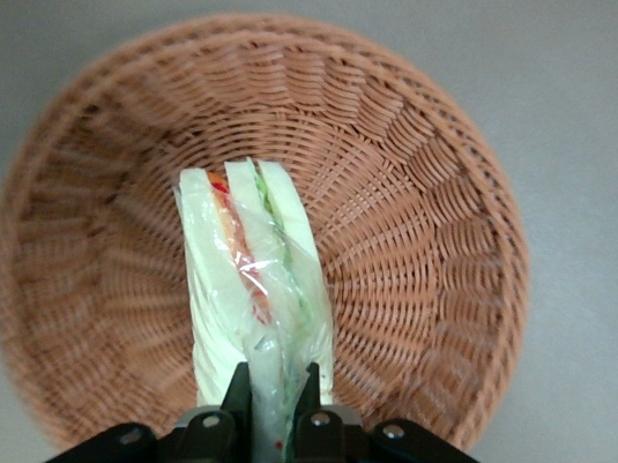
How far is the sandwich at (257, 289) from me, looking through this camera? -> 16.8 cm.
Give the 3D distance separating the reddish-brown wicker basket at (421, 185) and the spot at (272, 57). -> 11.0 cm.
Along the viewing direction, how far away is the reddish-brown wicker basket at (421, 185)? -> 26.2 cm.
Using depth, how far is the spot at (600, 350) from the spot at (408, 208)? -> 16.1 cm.
